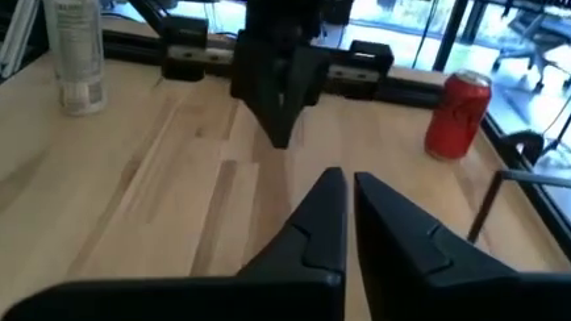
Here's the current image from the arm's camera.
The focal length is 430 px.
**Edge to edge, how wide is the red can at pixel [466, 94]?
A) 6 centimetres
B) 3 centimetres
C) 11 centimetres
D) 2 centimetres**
A)

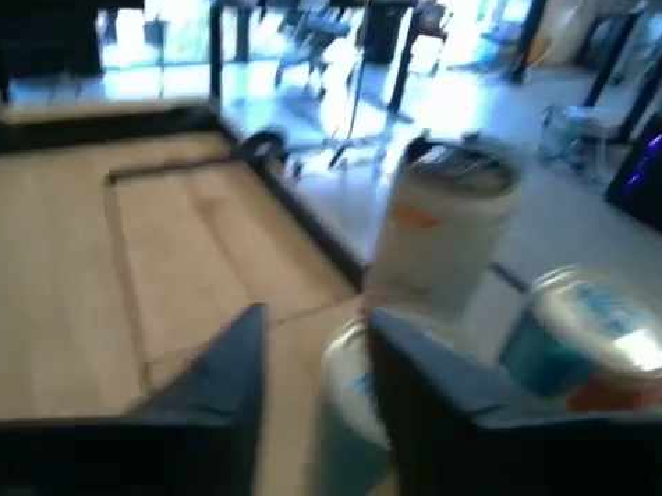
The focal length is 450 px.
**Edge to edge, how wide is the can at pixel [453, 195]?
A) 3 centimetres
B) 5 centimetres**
B)

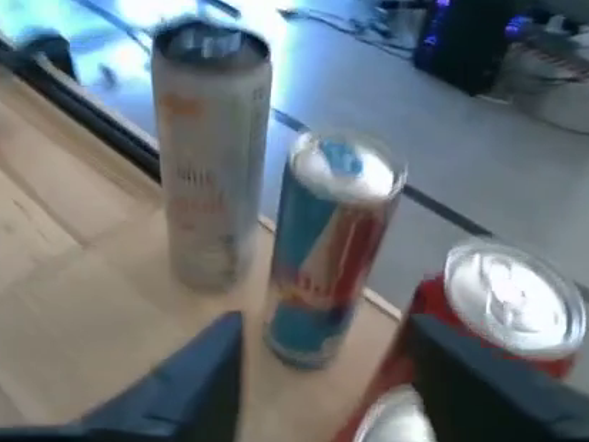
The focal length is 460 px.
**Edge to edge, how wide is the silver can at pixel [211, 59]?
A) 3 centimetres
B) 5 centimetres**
B)

